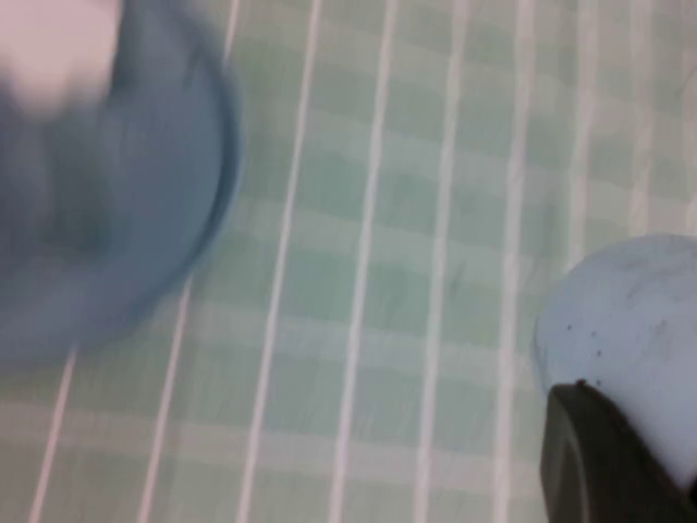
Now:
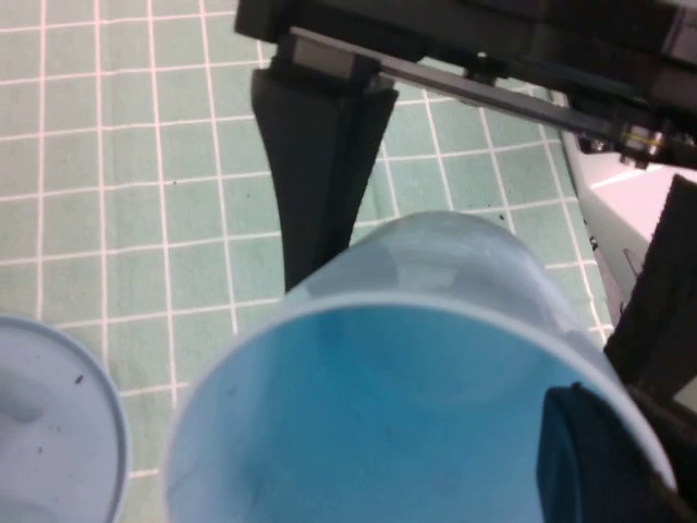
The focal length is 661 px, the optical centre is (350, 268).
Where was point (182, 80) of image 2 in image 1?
out of view
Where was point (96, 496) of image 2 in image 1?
[185, 233]
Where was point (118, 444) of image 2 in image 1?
[222, 184]
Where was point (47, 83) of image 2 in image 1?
out of view
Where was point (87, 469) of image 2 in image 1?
[180, 199]
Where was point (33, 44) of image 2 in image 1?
out of view
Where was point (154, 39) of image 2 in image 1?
out of view
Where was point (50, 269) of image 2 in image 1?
out of view
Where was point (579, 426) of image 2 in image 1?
on the gripper
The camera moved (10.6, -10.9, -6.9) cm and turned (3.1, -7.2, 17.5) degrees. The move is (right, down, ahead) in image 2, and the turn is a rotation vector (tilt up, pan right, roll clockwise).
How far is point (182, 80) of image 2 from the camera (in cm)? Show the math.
Match in image 1: out of view, so can't triangulate
Depth: about 48.7 cm
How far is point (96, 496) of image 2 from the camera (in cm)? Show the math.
Match in image 1: (185, 233)
Lens distortion: small
Without the rotation = (185, 233) rotated by (-3.1, 7.2, -17.5) degrees = (272, 306)
Parallax in y = 306 - 496 = -190 px
Pixels from centre = 306 - 268 = 38 px
Depth = (focal length * move down - pixels from centre * move ahead) / parallax = (661 * (-10.9) - 38 * (-6.9)) / (-190) = (-7204.9 - (-262.2)) / (-190) = -6942.7 / (-190) = 36.5 cm
